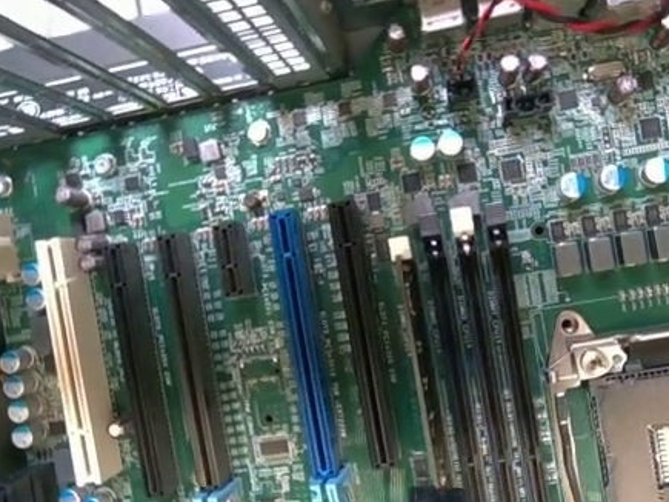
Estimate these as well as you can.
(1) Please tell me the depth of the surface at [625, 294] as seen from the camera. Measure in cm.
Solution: 19.1 cm
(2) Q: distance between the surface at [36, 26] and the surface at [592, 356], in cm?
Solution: 18.0 cm
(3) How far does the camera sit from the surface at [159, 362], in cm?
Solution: 22.4 cm
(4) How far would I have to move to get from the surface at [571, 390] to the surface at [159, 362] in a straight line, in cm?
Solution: 14.5 cm
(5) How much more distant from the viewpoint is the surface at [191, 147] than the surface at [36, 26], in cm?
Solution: 7.0 cm
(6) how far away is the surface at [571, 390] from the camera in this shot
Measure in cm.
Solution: 19.3 cm
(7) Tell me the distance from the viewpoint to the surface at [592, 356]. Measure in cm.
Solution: 18.7 cm
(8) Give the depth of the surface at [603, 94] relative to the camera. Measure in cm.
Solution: 19.4 cm
